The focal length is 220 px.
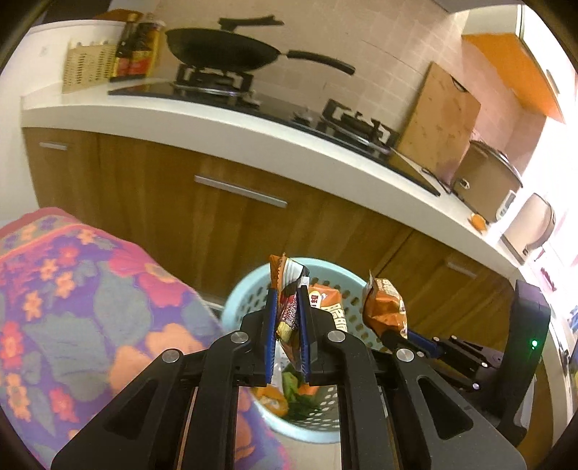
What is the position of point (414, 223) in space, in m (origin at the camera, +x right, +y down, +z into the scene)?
(0.204, -0.025, 0.323)

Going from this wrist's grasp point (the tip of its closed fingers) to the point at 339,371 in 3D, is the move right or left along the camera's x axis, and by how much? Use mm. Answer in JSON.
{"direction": "right", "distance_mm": 17}

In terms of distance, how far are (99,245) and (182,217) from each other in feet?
0.644

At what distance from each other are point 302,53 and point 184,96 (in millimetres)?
307

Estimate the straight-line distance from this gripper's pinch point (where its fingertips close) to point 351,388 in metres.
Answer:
0.082

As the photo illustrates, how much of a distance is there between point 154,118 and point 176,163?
81 mm

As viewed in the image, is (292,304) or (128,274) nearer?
(292,304)

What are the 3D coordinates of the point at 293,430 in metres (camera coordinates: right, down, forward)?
(0.004, 0.189, 0.160)

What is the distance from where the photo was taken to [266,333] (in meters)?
0.082

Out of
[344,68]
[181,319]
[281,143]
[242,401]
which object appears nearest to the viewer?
[242,401]

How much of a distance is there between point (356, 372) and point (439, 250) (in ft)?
1.391

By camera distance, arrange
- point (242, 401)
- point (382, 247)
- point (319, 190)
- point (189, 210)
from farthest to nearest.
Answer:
point (382, 247) → point (189, 210) → point (319, 190) → point (242, 401)

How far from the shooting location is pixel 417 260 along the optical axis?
39.5 cm

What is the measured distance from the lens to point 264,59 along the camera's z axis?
0.404 metres

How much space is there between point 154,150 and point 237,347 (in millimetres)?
331

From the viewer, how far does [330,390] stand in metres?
0.363

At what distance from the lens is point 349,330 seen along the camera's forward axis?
0.378 meters

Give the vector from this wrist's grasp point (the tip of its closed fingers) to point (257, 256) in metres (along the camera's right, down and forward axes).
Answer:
(-0.060, -0.002, 0.280)

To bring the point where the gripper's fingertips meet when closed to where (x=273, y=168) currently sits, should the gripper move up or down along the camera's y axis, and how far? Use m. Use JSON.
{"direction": "up", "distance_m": 0.129}

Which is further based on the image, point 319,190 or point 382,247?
point 382,247

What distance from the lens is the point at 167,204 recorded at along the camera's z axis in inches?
13.57

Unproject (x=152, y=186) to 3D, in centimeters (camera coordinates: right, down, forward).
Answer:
(-23.4, -9.1, 32.1)

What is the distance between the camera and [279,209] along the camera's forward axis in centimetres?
34.3

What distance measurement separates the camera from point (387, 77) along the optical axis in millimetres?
608

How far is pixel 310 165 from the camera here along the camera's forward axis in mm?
279

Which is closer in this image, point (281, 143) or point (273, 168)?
point (281, 143)

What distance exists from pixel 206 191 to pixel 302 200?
15.2 cm
